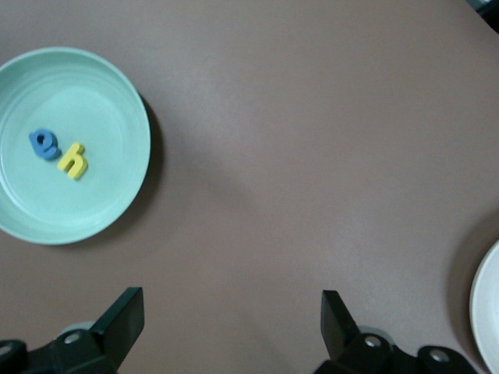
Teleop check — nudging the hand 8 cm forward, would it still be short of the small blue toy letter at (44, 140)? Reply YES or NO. YES
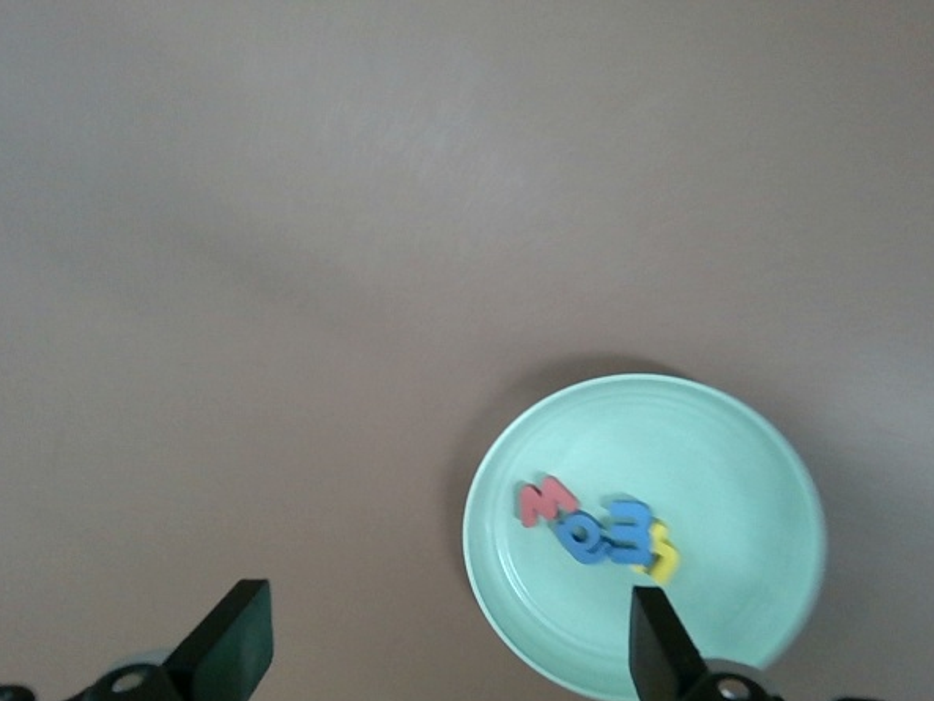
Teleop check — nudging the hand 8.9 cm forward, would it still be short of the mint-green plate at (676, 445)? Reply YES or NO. YES
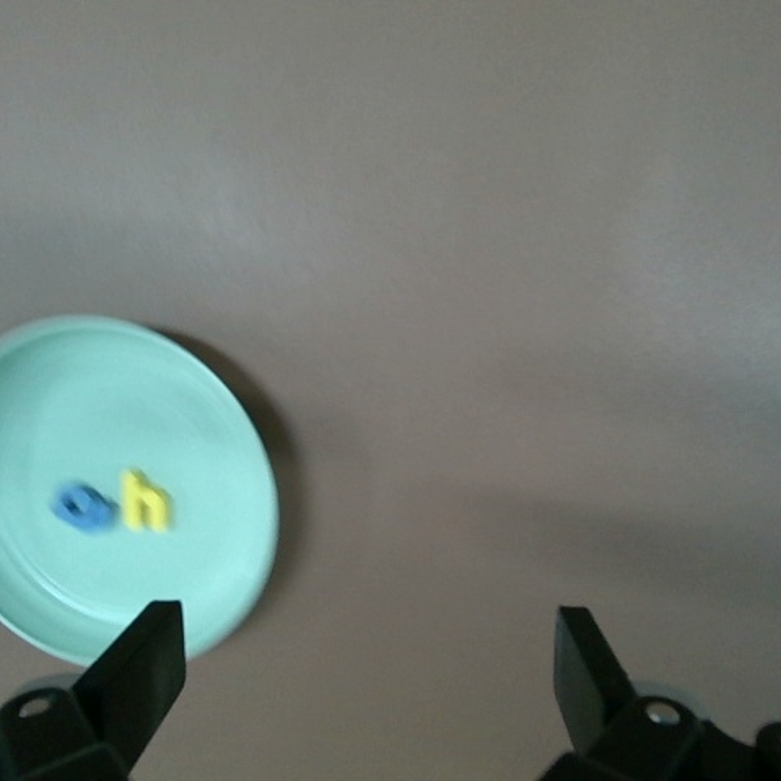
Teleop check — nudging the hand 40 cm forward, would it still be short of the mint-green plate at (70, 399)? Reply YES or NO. NO
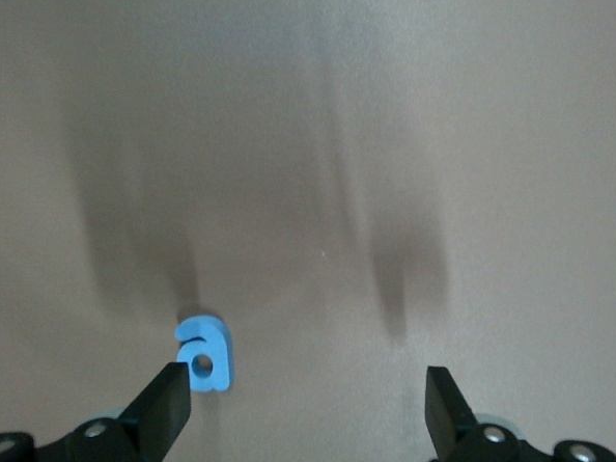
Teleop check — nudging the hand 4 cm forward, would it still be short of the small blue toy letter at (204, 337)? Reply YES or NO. NO
